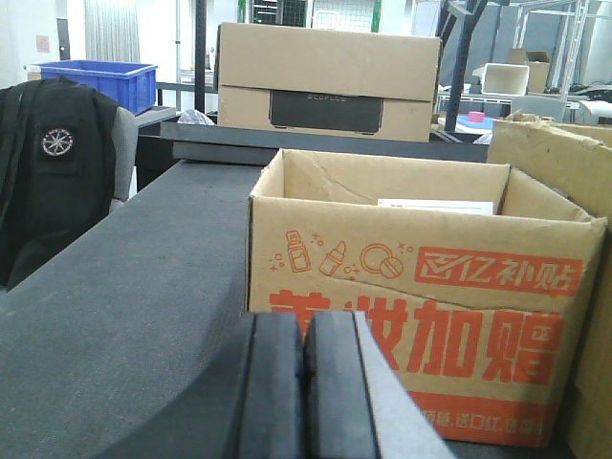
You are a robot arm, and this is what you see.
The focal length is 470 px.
[INFO] viewer distance to the spot at pixel (34,98) (centimetres): 110.5
[INFO] the spot at pixel (212,216) depth value (centimetres): 70.5
[INFO] Euclidean the spot at pixel (568,390)–the spot at pixel (369,101) (centimetres): 78.4
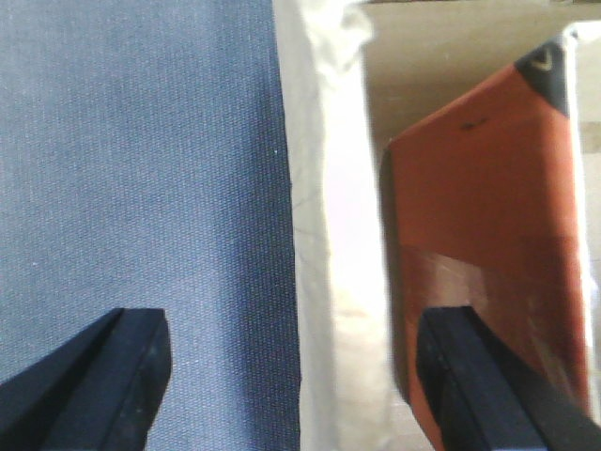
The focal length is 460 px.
[INFO] viewer distance to the spot at pixel (168,300) (centimetres): 25.2
[INFO] the spot at pixel (510,85) depth value (centimetres): 10.9
[INFO] Euclidean the spot at pixel (586,191)–the spot at pixel (311,75) (centimetres): 21.1
